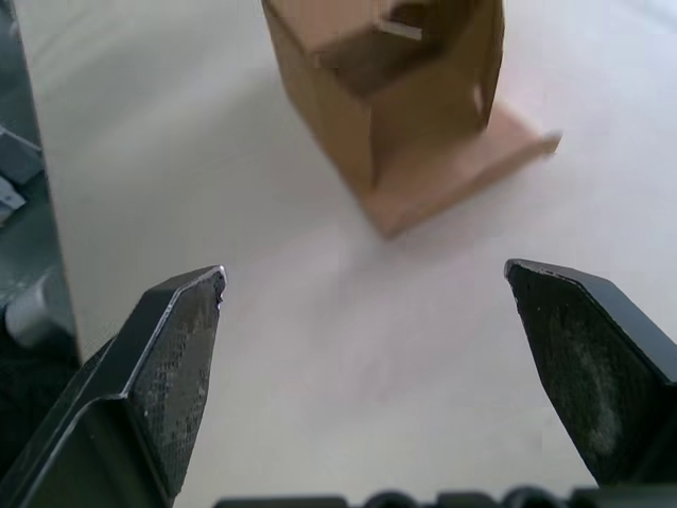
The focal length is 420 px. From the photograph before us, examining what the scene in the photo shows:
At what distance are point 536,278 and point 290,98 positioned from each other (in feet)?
0.67

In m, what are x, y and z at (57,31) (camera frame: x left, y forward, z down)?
(0.237, 0.348, -0.188)

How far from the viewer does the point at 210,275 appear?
0.09m

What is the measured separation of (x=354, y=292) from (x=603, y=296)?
0.12m

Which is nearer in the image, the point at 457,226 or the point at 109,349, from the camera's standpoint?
the point at 109,349

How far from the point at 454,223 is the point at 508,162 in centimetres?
4.5

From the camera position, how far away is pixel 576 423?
0.249ft

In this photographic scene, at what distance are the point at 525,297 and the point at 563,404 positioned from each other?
0.96 inches

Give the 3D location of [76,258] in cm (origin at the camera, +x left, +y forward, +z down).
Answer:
(14.5, 22.9, 0.2)

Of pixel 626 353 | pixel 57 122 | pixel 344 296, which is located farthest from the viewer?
pixel 57 122

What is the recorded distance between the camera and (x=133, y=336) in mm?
66

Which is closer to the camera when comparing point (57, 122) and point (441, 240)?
point (441, 240)

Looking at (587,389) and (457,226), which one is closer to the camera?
(587,389)

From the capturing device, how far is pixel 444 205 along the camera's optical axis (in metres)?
0.20

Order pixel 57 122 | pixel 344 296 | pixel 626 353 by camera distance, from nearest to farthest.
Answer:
pixel 626 353, pixel 344 296, pixel 57 122

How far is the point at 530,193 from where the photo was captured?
0.20m

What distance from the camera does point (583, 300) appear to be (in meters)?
0.07

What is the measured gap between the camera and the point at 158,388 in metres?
0.07

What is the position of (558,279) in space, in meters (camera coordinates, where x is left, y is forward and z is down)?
(-0.043, 0.080, 0.005)

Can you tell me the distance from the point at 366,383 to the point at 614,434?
10.5 cm

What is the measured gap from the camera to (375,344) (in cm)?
17.0

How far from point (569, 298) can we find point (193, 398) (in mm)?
73

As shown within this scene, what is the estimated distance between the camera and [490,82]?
0.677 feet
